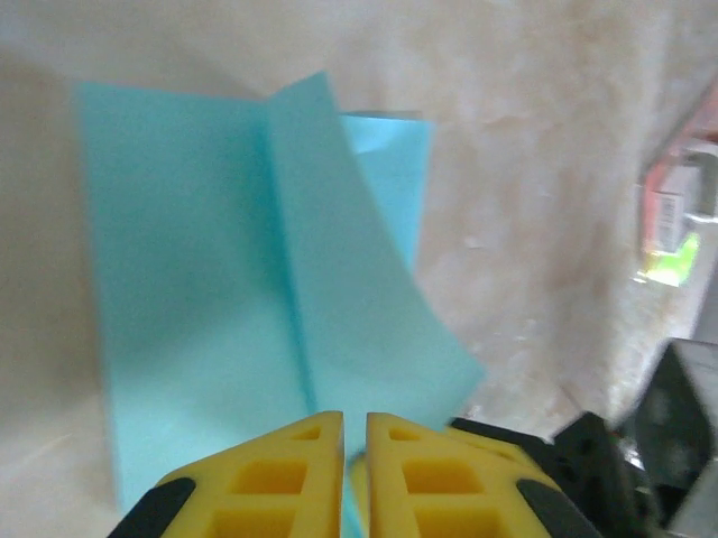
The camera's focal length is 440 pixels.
1. Give the distance from the end effector fingertips to the paper located at (x=263, y=307).
About 4.5 cm.
